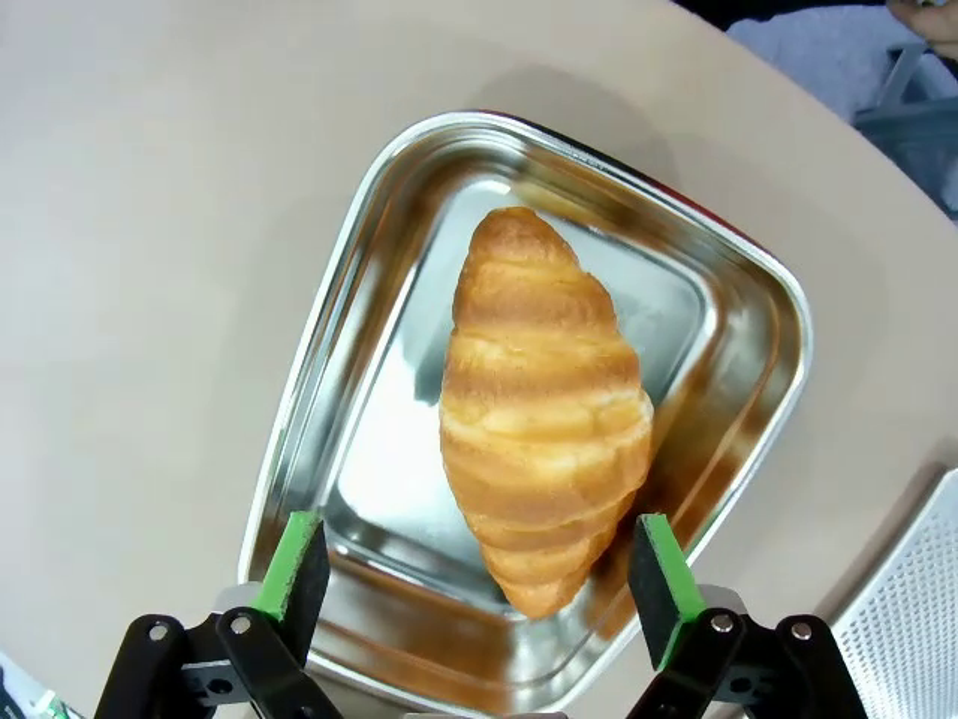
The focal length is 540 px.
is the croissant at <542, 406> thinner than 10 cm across Yes
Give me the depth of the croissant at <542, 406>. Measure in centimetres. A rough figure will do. 15 cm
